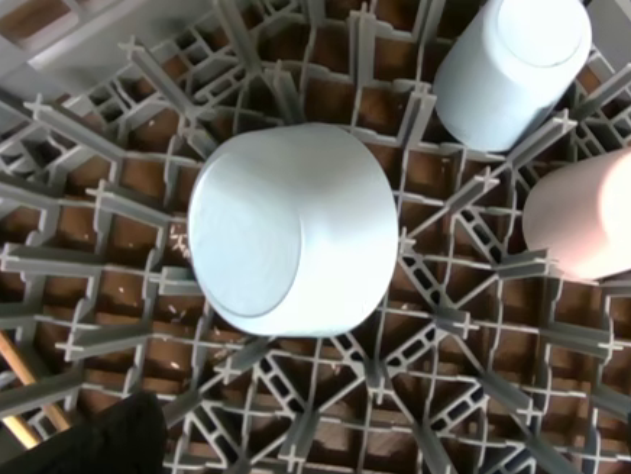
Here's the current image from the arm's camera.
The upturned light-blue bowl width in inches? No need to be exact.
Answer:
4
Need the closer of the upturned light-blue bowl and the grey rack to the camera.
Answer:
upturned light-blue bowl
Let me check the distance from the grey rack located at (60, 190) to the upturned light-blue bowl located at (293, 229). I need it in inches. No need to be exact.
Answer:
8
